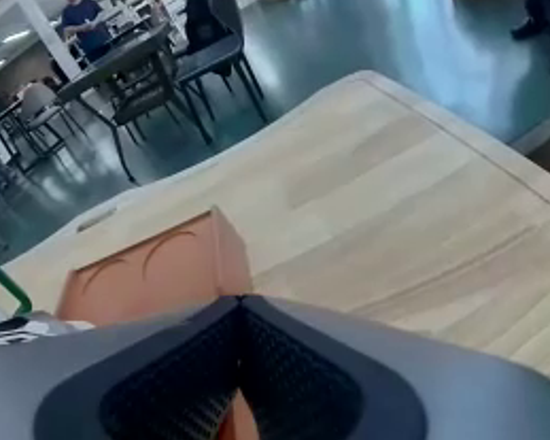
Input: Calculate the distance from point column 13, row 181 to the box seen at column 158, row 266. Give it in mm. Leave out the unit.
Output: 3936
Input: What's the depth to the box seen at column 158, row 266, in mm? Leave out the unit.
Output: 366
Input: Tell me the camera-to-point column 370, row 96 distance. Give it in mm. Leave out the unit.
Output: 534
